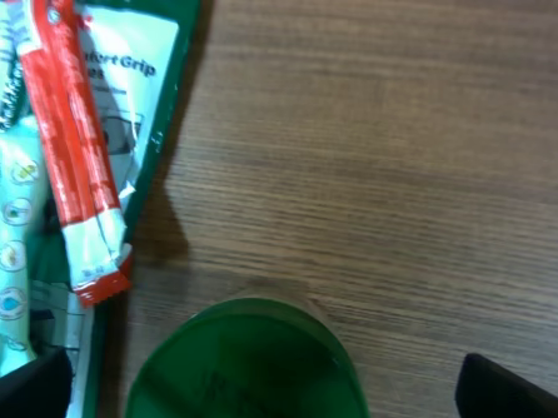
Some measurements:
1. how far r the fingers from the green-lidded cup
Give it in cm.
1.1 cm.
